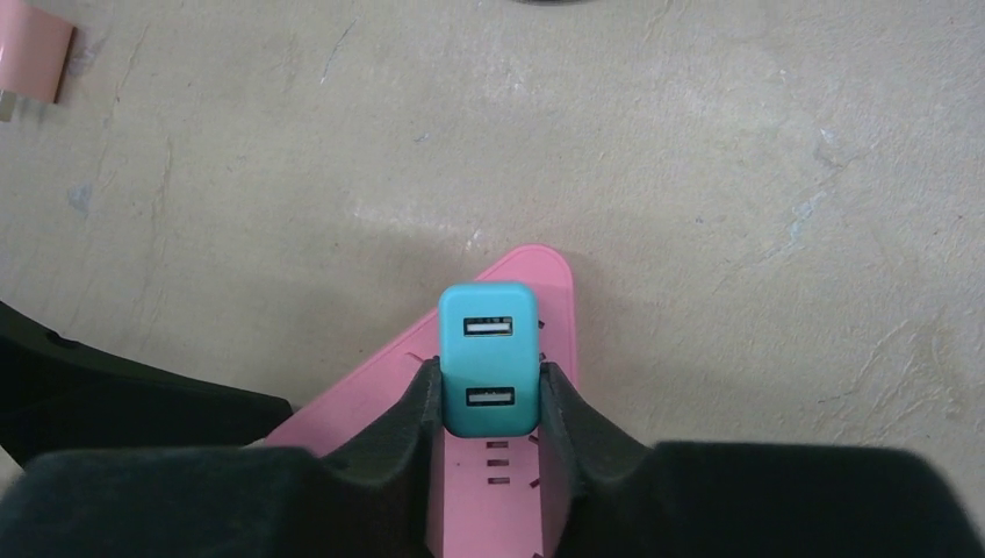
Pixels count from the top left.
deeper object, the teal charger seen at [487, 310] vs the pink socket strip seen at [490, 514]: The pink socket strip
